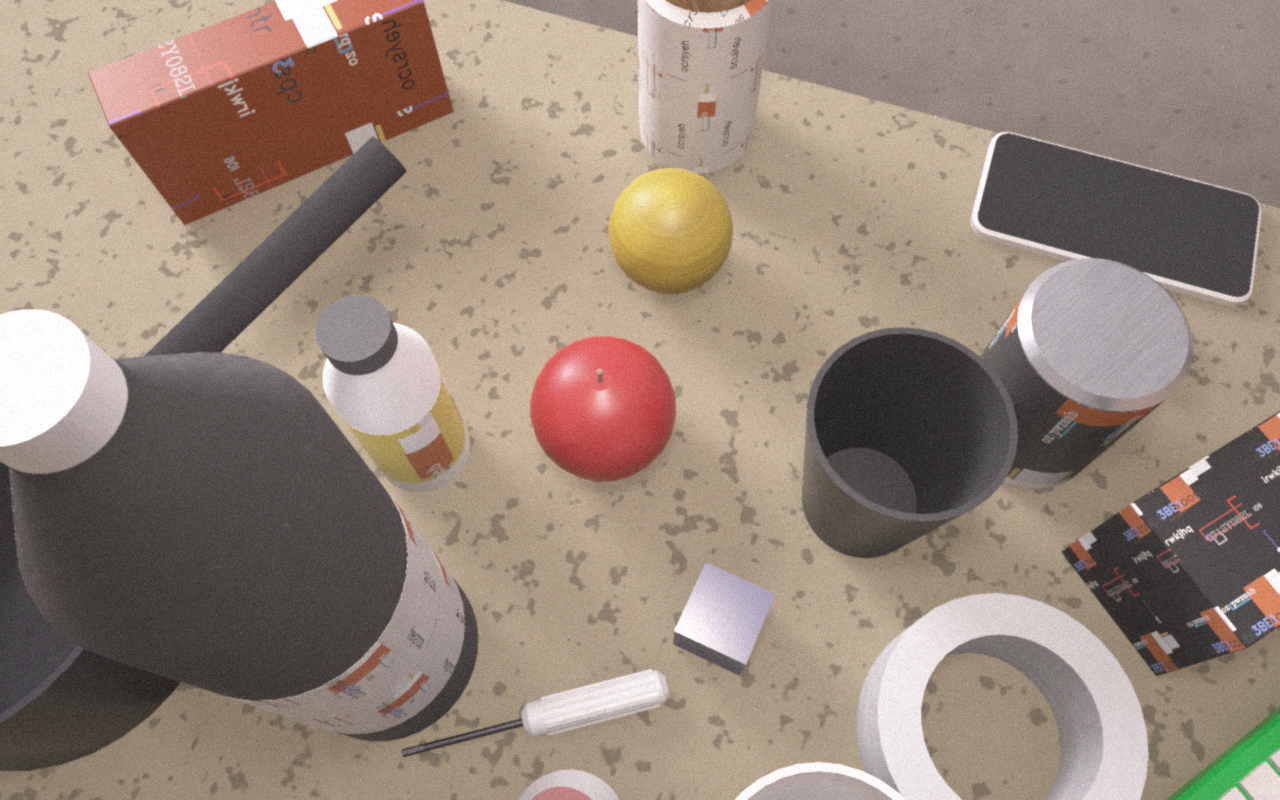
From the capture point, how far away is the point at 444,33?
638 millimetres

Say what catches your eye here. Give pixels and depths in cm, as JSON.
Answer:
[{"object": "cube", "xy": [722, 618], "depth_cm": 45.4}, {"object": "screwdriver", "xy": [574, 708], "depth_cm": 45.6}]

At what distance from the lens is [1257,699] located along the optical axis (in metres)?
0.471

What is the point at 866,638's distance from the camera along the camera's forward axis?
48.4 cm

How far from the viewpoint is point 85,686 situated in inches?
16.05

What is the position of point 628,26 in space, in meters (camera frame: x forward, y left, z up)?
(1.022, 0.012, 0.381)

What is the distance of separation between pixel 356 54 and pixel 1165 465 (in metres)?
0.478

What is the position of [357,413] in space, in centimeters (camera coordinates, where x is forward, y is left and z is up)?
(42.5, 12.0, -0.6)

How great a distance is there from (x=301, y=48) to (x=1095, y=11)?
0.642 metres

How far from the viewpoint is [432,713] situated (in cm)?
45.3

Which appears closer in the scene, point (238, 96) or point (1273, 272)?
point (238, 96)

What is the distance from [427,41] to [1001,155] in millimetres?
336

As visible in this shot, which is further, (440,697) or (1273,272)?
(1273,272)

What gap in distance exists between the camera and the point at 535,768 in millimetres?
462

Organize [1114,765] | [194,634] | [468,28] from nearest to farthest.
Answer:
1. [194,634]
2. [1114,765]
3. [468,28]

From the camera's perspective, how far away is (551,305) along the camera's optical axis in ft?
1.832

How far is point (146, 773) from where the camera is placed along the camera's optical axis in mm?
462

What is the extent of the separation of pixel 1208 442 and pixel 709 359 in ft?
0.865
